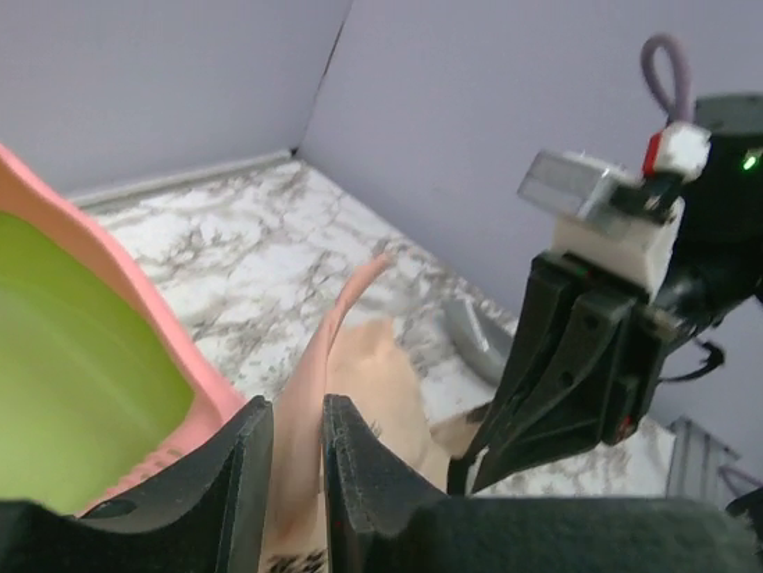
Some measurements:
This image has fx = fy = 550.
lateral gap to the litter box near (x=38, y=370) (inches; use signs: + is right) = -8.9
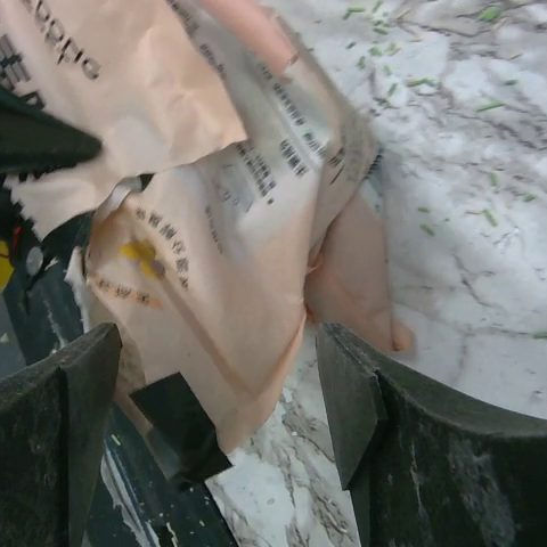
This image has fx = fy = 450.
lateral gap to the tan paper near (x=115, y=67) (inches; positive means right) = -1.4
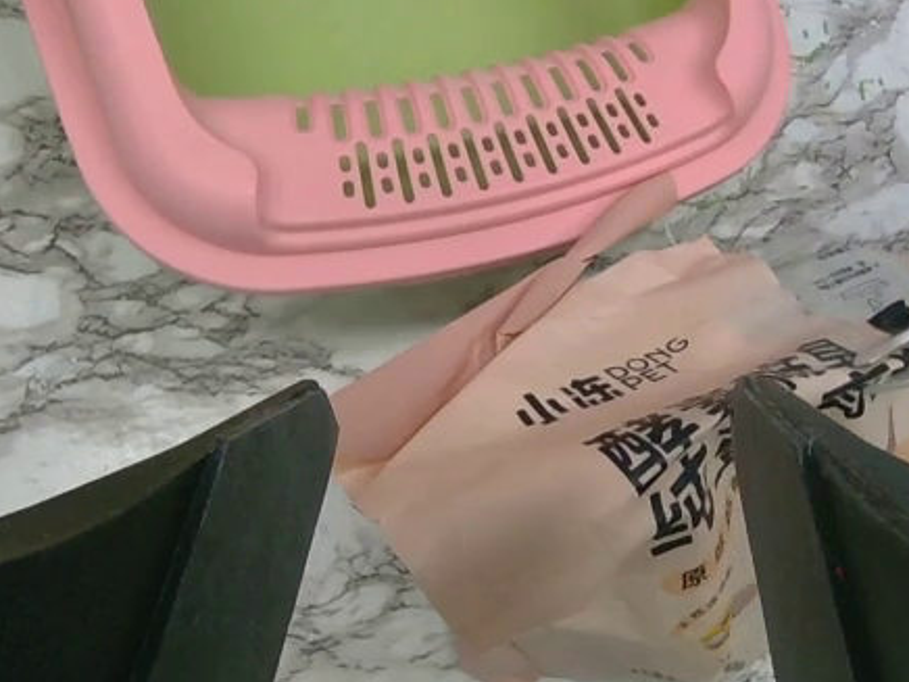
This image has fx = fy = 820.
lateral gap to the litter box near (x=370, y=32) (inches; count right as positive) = -3.4
